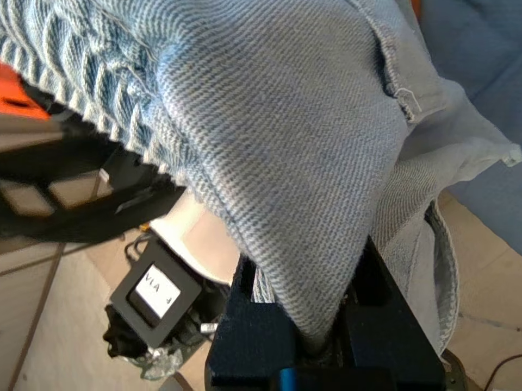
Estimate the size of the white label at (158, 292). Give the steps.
Physical size ~ 6.5 cm
Edge pixels: (143, 276), (170, 305)
Size in pixels = sqrt((170 - 143)**2 + (305 - 276)**2) = 40 px
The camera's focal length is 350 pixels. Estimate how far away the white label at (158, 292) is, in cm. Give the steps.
Distance from the camera = focal length * physical size / size in pixels = 350 * 6.5 / 40 = 56.9 cm
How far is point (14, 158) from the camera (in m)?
0.271
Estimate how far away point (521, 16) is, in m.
0.387
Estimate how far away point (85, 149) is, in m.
0.318
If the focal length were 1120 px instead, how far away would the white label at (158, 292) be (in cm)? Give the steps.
Distance from the camera = focal length * physical size / size in pixels = 1120 * 6.5 / 40 = 182.0 cm
